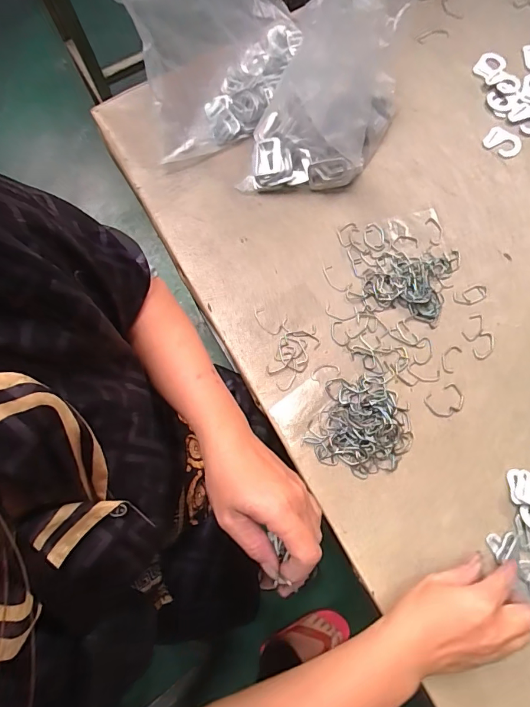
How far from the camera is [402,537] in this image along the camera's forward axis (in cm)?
42.9

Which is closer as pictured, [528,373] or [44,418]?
[44,418]

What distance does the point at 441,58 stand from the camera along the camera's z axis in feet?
1.991

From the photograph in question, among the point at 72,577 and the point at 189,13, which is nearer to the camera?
the point at 72,577

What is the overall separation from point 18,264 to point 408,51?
25.35 inches

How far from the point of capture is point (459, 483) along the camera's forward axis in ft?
1.447

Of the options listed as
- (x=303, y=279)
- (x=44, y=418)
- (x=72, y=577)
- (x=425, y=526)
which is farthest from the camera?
(x=303, y=279)

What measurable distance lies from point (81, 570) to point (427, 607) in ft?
0.910

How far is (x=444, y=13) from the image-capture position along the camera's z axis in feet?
2.085

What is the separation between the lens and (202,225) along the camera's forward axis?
54.1cm

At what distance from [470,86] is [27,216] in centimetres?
63.7

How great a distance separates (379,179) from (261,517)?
1.507 feet

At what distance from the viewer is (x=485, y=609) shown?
1.095 ft

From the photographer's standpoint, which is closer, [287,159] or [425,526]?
[425,526]

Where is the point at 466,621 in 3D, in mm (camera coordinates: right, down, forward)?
(162, 215, 336)

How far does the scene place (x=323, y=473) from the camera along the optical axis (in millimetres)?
453

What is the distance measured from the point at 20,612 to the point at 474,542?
1.324 feet

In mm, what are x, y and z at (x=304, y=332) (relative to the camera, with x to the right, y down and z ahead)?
(46, -25, 493)

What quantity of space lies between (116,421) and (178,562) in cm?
30.8

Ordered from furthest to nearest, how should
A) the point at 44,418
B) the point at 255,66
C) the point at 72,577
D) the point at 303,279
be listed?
the point at 255,66, the point at 303,279, the point at 72,577, the point at 44,418

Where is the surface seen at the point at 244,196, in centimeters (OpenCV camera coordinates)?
(-2.8, -20.7, 54.7)

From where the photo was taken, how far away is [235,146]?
569 mm

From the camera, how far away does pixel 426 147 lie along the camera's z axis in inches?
22.21
